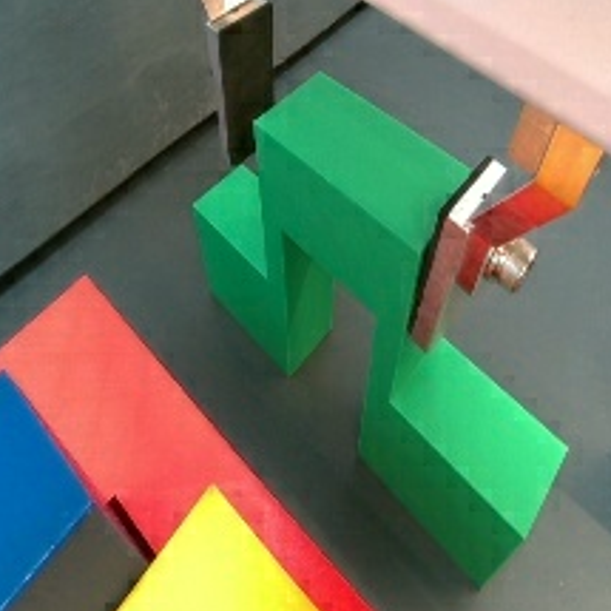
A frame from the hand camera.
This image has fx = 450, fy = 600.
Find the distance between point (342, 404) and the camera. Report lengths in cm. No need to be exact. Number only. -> 20
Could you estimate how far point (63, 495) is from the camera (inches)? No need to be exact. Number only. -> 3
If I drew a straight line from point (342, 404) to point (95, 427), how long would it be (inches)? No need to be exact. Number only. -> 4
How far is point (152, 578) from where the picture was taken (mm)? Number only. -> 90
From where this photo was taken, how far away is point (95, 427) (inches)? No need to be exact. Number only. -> 5
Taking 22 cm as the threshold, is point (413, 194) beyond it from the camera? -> no
